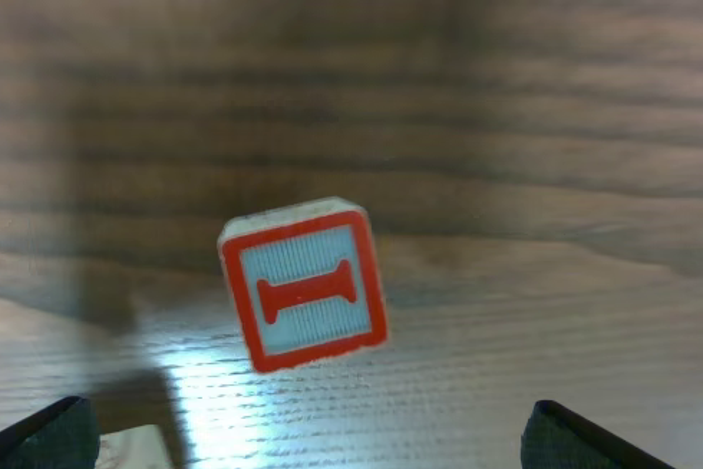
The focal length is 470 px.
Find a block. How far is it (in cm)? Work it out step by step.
Position in the image: (297, 253)
Edges: (233, 299), (375, 267)
Span in pixels = √((375 - 233)² + (299 - 267)²) = 146 px
True span ≈ 2.8 cm
Distance = focal length × true span / span in pixels = 470 × 2.8 / 146 = 9.0 cm
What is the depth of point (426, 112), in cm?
11.8
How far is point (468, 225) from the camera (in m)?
0.12
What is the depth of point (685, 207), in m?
0.13
